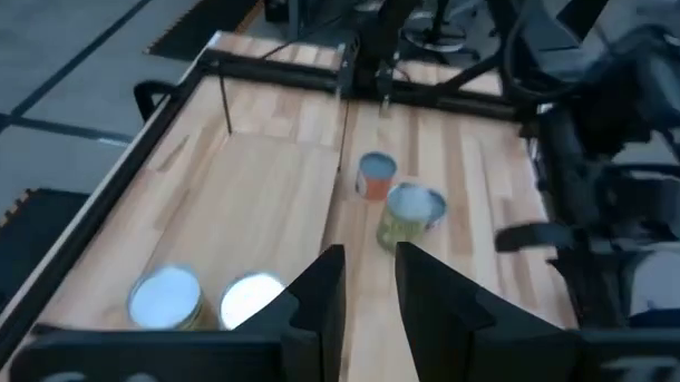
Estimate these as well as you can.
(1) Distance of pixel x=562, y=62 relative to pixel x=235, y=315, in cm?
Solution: 39.6 cm
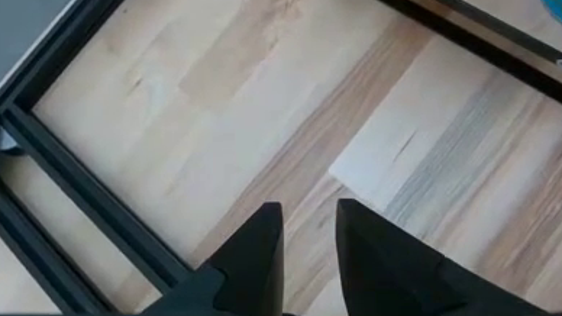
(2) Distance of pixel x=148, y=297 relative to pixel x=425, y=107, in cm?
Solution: 21.9 cm
